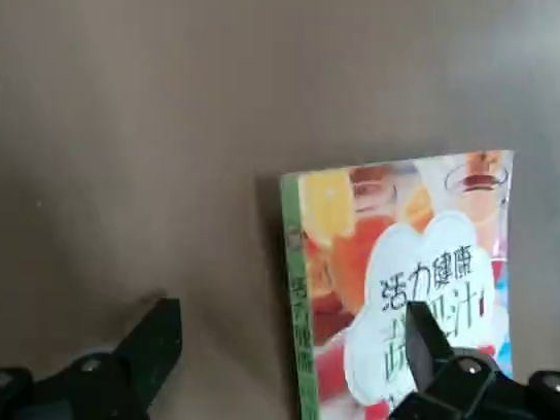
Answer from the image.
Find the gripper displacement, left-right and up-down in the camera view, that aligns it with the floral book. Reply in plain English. The horizontal and vertical correction to target the floral book is 0.040 meters to the right and 0.019 meters up.
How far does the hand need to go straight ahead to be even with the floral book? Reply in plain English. The floral book lies ahead of the gripper tips, along the gripper axis, by 0.038 meters.
